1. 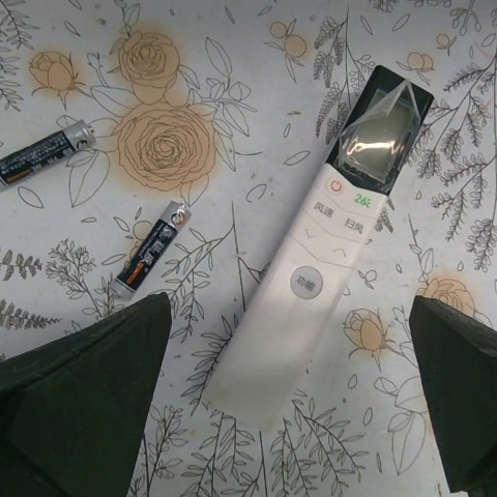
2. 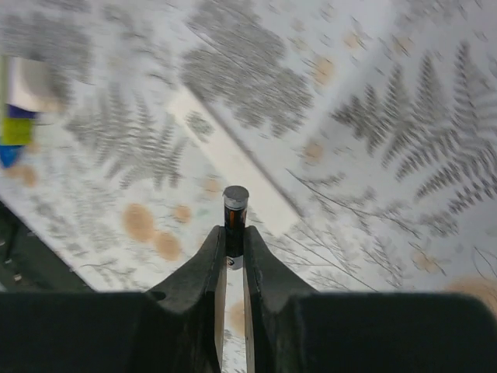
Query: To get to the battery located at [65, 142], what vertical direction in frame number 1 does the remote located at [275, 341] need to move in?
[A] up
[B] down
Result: [A]
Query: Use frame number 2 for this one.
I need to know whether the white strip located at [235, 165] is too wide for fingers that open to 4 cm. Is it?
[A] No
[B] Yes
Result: [A]
